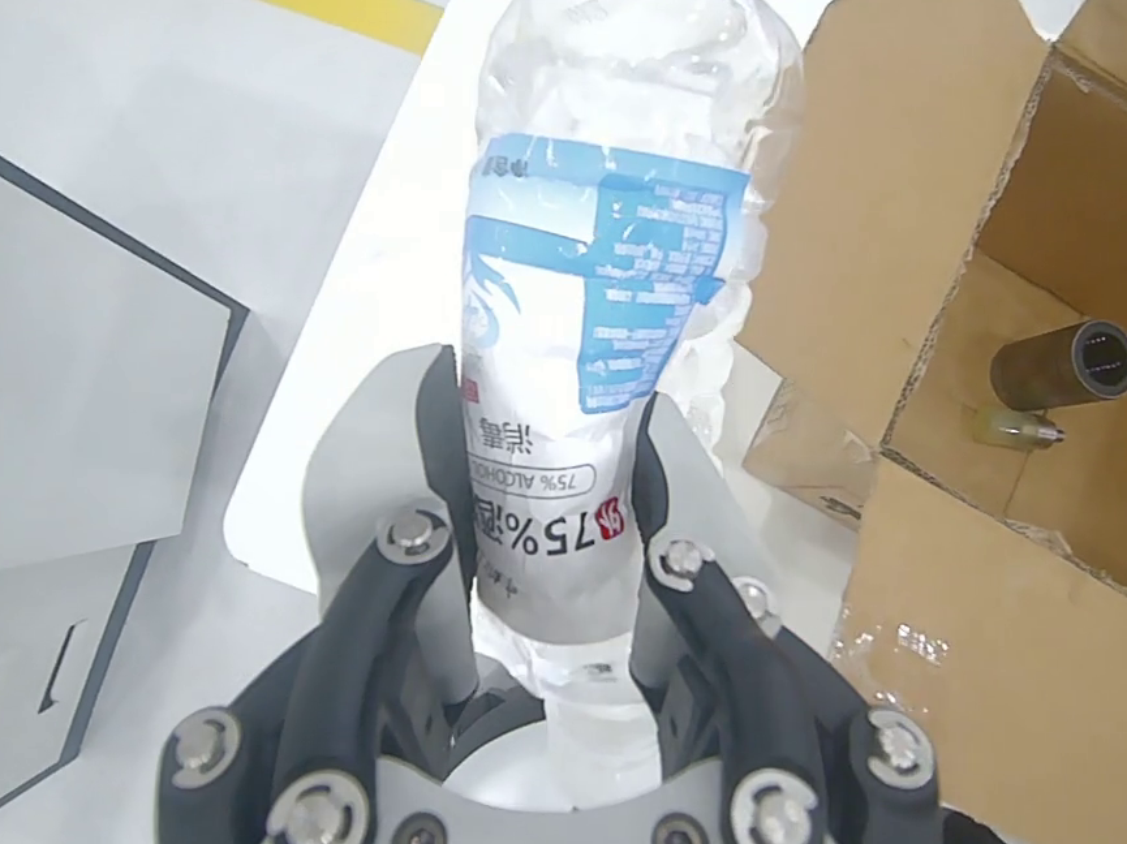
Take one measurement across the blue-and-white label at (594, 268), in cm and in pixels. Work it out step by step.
Actual size ≈ 3.2 cm
Edge pixels: (578, 371), (614, 149)
Size in pixels = √((614 - 578)² + (371 - 149)²) = 225 px
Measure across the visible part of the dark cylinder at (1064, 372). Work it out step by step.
Actual size ≈ 4.9 cm
Edge pixels: (1058, 330), (1070, 405)
Size in pixels = √((1070 - 1058)² + (405 - 330)²) = 76 px
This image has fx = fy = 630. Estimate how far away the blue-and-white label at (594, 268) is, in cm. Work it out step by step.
Distance = focal length × actual size / size in pixels = 630 × 3.2 / 225 = 9.0 cm
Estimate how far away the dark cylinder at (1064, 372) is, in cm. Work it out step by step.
Distance = focal length × actual size / size in pixels = 630 × 4.9 / 76 = 40.6 cm
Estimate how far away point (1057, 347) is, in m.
0.385
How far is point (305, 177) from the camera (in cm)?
104.1
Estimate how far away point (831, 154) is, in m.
0.240
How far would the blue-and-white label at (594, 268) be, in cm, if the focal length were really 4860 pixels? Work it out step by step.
Distance = focal length × actual size / size in pixels = 4860 × 3.2 / 225 = 69.1 cm
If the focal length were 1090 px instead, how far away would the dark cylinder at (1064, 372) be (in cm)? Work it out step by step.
Distance = focal length × actual size / size in pixels = 1090 × 4.9 / 76 = 70.3 cm
